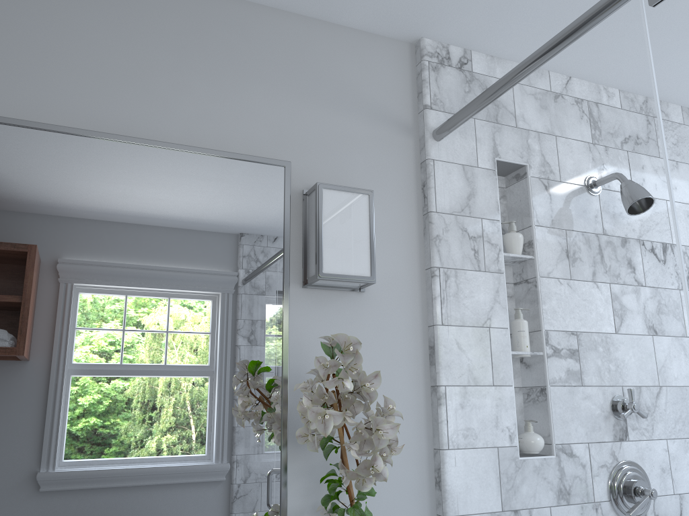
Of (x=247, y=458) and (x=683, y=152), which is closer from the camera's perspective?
(x=247, y=458)

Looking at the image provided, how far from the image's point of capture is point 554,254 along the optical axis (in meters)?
4.86

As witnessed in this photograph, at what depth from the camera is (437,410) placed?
1.58 metres

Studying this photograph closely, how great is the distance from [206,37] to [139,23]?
0.55 ft

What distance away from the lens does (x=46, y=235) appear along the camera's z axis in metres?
1.29

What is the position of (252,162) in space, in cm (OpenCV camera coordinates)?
(-23, -25, 153)

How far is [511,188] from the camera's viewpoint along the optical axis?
17.7ft

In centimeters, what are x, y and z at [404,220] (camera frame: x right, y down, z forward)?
(17, -11, 170)

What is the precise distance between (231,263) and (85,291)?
0.33 metres

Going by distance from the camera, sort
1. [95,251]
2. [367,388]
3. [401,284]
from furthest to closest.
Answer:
[401,284], [95,251], [367,388]

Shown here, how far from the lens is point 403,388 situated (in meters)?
1.58

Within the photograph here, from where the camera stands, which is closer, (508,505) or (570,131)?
(508,505)

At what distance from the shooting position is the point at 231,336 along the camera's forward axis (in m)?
1.40

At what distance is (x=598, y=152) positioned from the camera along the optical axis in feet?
16.8

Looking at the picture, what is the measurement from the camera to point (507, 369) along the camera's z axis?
178 inches

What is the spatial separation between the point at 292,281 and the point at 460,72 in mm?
875

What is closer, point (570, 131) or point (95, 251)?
point (95, 251)

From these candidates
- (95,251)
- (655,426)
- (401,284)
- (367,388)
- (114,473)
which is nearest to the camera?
(367,388)

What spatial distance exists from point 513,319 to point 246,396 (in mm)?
3803

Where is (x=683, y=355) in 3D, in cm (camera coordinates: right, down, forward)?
(234, 68, 413)

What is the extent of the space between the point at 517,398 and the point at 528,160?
2.14 meters

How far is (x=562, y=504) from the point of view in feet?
12.3

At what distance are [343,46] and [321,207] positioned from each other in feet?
1.84
